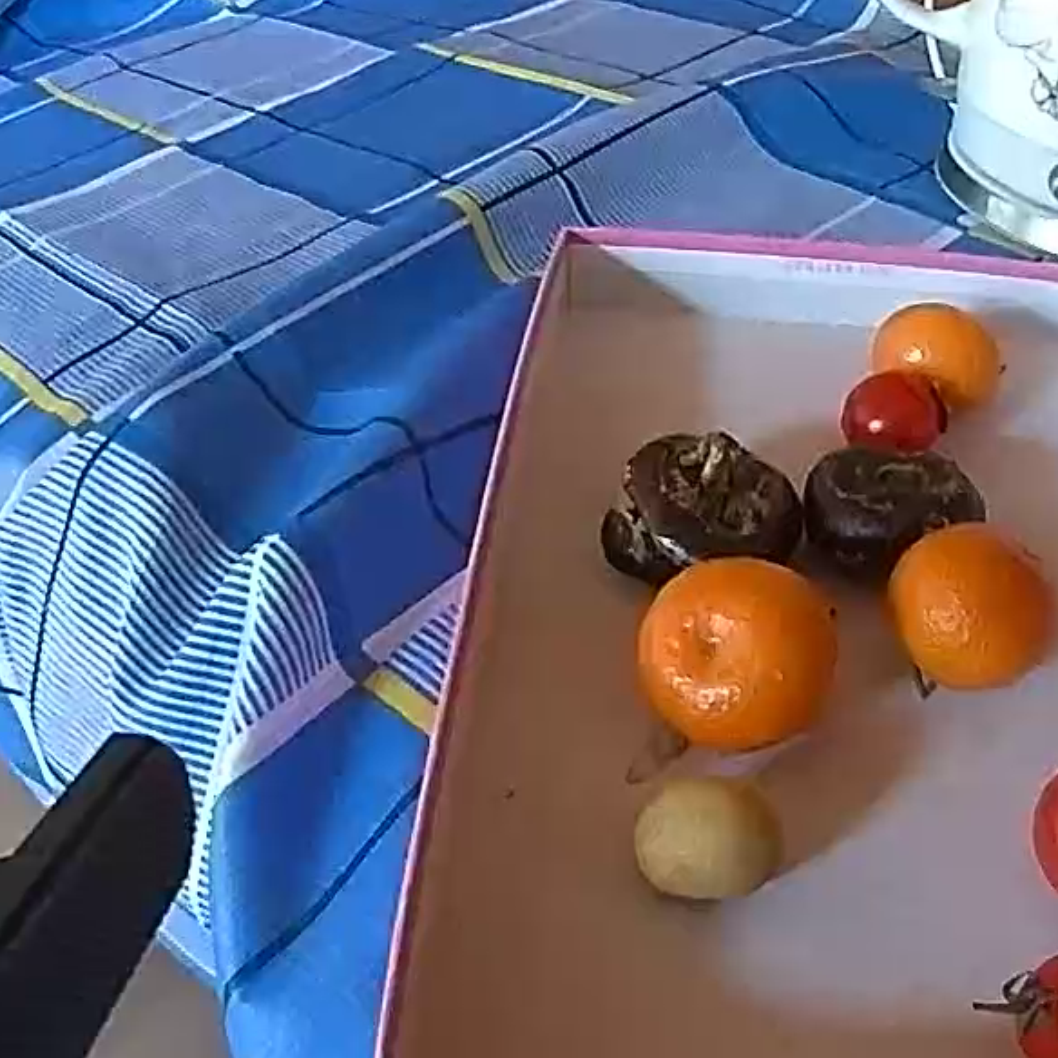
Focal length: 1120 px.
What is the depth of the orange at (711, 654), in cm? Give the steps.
True size ≈ 4.1 cm
Edges: (636, 654), (836, 654)
Apparent size = 836 − 636 = 200 px
Distance from the camera = focal length × true size ÷ apparent size = 1120 × 4.1 ÷ 200 = 23.0 cm
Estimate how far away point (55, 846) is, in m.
0.080
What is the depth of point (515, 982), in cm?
18.9
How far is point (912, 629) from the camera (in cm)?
23.9
